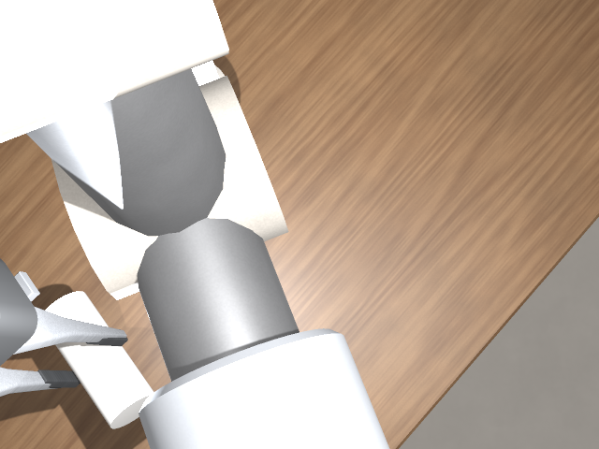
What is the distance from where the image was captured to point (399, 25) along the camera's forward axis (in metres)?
0.698

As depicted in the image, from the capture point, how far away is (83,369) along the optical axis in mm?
550

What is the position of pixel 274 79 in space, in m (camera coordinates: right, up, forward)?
(-0.018, 0.102, 0.695)

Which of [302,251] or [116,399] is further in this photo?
[302,251]

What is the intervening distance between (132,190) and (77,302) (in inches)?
11.98

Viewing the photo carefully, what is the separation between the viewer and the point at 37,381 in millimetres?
525

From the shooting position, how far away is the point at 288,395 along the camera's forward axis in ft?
0.984

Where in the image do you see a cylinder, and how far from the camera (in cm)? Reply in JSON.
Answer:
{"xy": [102, 366], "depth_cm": 54.8}

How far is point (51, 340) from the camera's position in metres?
0.476

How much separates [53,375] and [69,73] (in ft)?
1.260

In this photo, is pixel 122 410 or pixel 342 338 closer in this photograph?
pixel 342 338

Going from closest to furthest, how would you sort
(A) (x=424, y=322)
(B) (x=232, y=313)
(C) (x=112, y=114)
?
1. (C) (x=112, y=114)
2. (B) (x=232, y=313)
3. (A) (x=424, y=322)

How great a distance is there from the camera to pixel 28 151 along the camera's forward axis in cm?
69.0

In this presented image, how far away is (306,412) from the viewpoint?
30.0cm

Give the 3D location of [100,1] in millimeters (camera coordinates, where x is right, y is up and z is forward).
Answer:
(-36, 40, 178)

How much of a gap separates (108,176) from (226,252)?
0.074 meters

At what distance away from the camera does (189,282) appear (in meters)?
0.323

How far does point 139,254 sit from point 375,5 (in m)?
0.418
